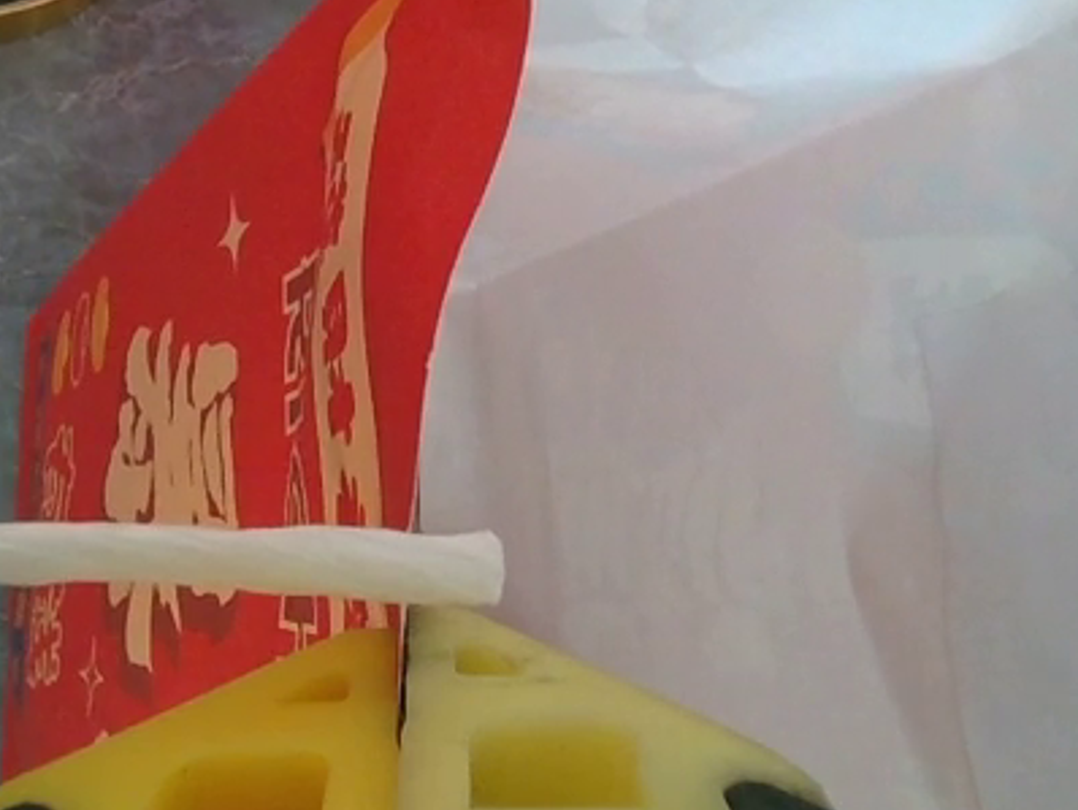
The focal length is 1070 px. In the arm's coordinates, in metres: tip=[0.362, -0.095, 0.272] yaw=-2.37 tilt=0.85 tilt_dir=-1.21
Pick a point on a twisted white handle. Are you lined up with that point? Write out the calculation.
Twisted white handle: pixel (380, 567)
Spot straight below the gripper: (78, 629)
Error right in the picture ≈ -0.008 m (measured parallel to the ground, though from here the point appears right of the landing spot)
Error up in the picture ≈ 0.008 m
Picture right, in the arm's axes = (cos(yaw), sin(yaw)) = (cos(-2.37), sin(-2.37)) = (-0.717, -0.697)
Picture up, in the arm's axes = (-sin(yaw), cos(yaw)) = (0.697, -0.717)
Move = error right * picture right + error up * picture up = -0.008 * (-0.717, -0.697) + 0.008 * (0.697, -0.717) = (0.011, 0.000) m
Target = tip + move = (0.362, -0.095) + (0.011, 0.000) = (0.373, -0.095) m
Distance to move = sqrt(0.011^2 + 0.000^2) = 0.011 m
Lined up (within 0.02 m)? 0.011 < 0.02, so yes
